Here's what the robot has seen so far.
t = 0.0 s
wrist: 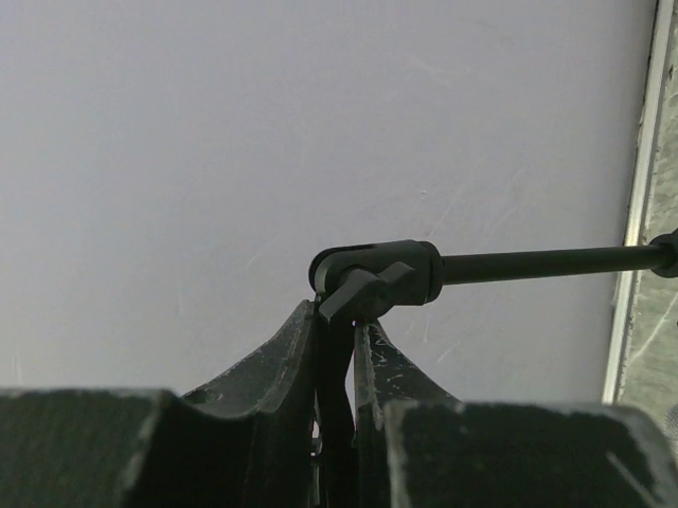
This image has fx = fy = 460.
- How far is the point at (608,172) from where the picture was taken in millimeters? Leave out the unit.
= 412
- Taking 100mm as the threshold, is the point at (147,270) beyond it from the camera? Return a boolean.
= True
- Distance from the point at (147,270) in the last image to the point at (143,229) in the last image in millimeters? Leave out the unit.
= 24
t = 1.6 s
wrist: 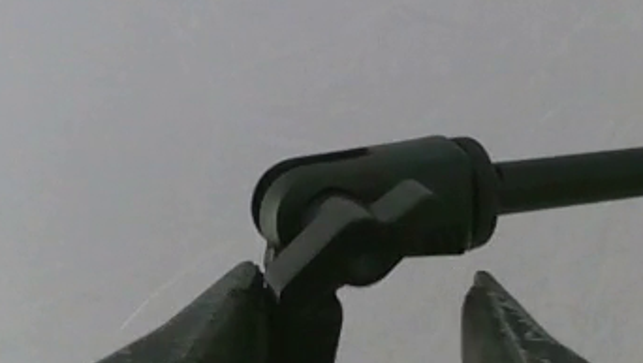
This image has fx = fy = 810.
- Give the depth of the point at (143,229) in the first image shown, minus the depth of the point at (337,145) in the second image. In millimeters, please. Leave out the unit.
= -56
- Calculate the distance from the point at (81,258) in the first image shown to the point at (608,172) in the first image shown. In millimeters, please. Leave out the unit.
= 428
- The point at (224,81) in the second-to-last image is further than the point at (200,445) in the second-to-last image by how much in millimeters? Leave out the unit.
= 225
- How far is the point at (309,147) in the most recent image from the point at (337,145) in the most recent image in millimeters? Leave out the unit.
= 11
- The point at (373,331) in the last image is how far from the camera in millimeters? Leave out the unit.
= 330
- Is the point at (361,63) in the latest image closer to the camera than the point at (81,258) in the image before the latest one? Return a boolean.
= False
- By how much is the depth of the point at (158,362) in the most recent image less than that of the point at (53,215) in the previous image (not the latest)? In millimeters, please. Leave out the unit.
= 144
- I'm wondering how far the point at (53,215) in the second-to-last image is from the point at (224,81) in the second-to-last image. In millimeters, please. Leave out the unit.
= 118
